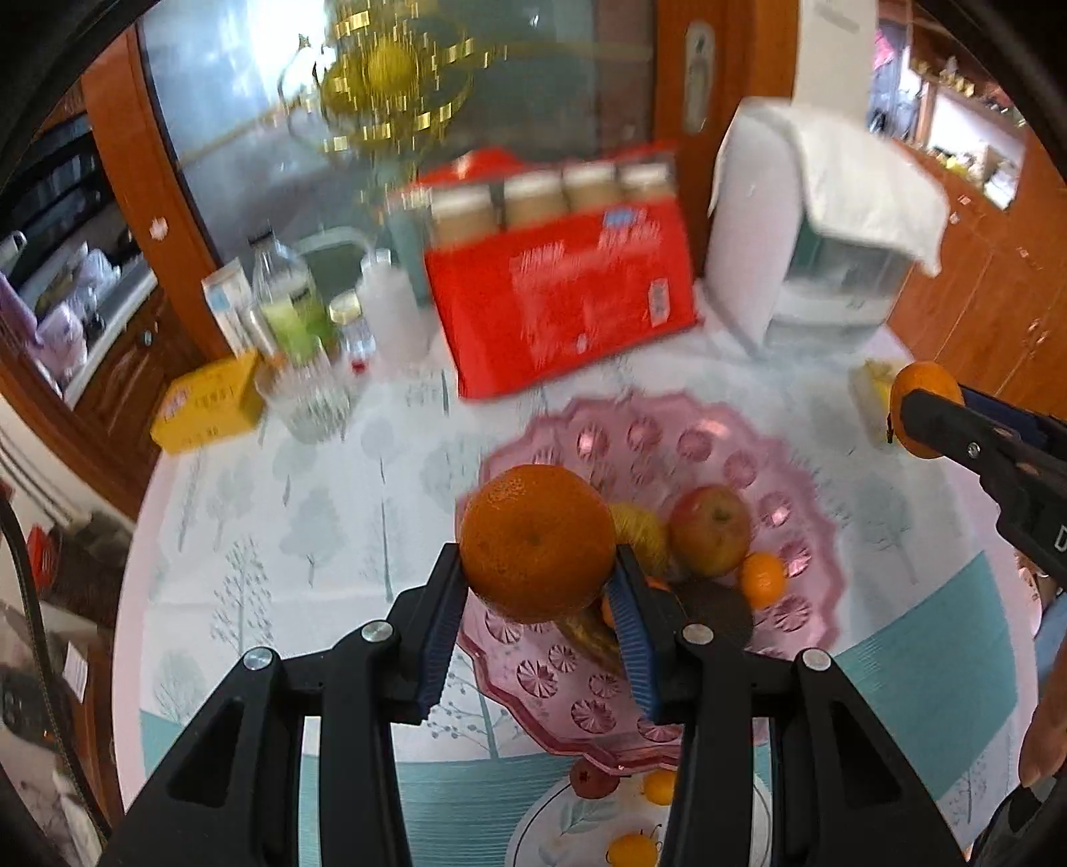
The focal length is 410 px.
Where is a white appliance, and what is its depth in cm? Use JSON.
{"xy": [787, 287], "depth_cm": 33.2}
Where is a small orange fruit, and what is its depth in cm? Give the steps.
Position in the image: (535, 531)
Edge pixels: (515, 467), (559, 616)
Span in the image = √((559 - 515)² + (616 - 467)²) = 155 px
Actual span ≈ 4.3 cm
Distance from the camera = focal length × actual span / span in the image = 410 × 4.3 / 155 = 11.4 cm
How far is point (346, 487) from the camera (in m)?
0.368
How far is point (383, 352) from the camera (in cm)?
44.3
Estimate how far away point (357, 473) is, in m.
0.377
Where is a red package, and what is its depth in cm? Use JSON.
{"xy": [535, 302], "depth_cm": 35.1}
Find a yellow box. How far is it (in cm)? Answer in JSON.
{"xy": [217, 401], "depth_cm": 39.0}
